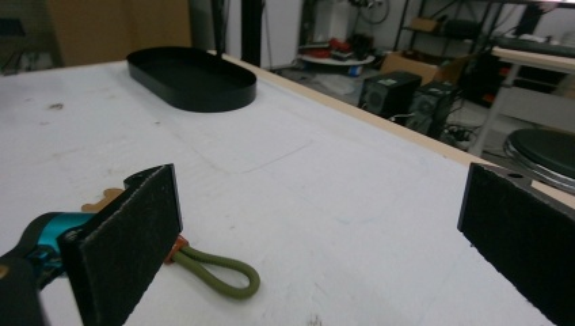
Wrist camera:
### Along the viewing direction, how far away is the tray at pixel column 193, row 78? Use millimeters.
558 millimeters

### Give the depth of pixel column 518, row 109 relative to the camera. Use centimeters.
146.2 centimeters

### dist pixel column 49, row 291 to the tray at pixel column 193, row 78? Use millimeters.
442 millimeters

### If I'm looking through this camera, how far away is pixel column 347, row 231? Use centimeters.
25.4 centimeters

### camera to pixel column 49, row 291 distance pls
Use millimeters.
190 millimeters

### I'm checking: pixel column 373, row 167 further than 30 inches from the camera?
no

